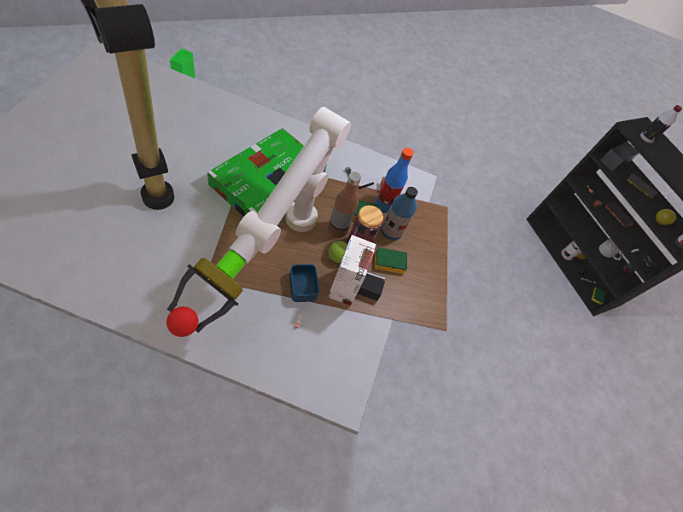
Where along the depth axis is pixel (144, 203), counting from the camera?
Looks like 1.18 metres.
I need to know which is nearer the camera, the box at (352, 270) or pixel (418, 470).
The box at (352, 270).
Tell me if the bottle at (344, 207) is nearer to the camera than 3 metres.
yes
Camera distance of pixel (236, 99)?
About 1.47 metres from the camera.
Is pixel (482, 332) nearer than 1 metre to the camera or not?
no
